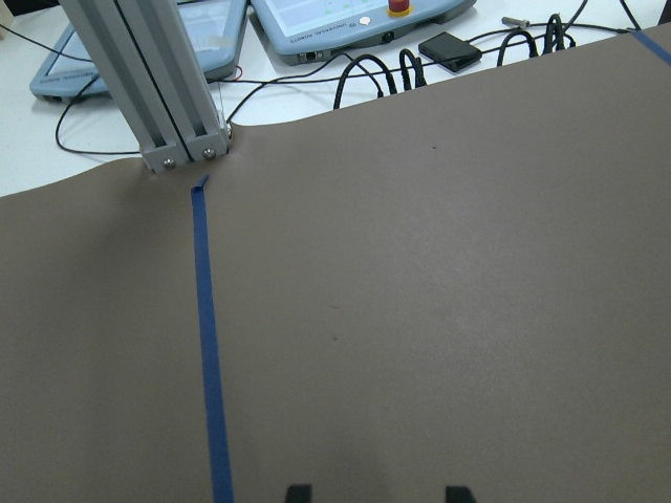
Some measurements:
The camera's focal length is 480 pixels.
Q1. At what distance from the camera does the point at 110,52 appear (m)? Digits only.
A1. 0.312

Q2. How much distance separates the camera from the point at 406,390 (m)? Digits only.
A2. 0.259

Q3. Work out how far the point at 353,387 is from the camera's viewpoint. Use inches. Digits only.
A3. 10.4

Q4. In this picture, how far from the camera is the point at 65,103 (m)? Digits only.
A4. 0.684

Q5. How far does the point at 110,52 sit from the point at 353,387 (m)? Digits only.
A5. 0.259

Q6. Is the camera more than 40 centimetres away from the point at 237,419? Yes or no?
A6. no

